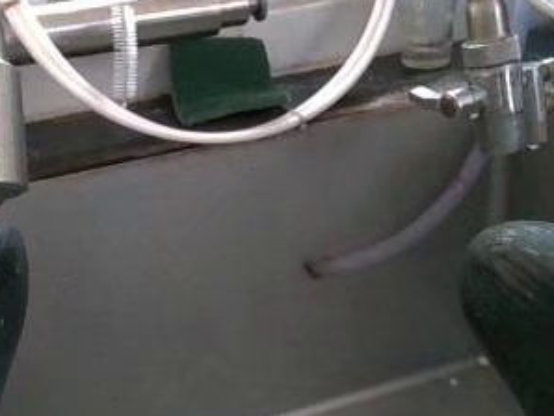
How far into the scene is the spot at (227, 104), counting from the camera? Reply in plain English.
Answer:
41.4 centimeters.
How far into the scene is the spot at (131, 212), counting from the camera? Reply in plain English.
Answer:
40.6 centimeters.
How far into the scene is the spot at (71, 181), counting from the camera? Reply in plain English.
Answer:
38.6 centimeters.
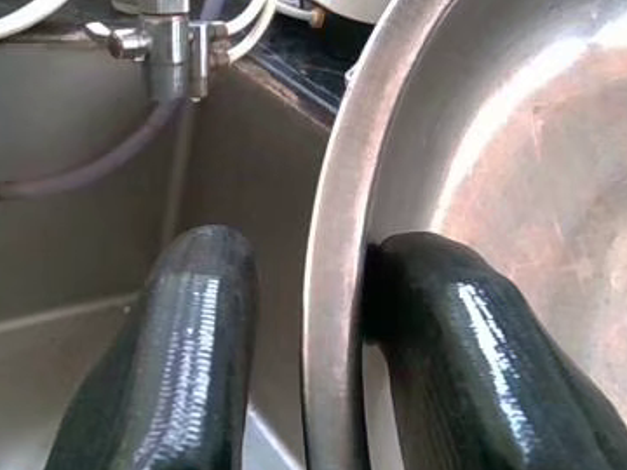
How far into the scene is the spot at (129, 197), counting from the camera? Reply in plain English.
Answer:
48.5 centimeters.
How far into the scene is the spot at (23, 140), counting from the camera? Reply in plain English.
Answer:
41.3 centimeters.
How far into the scene is the spot at (312, 286), counting from the camera? Reply in plain English.
Answer:
8.8 centimeters.
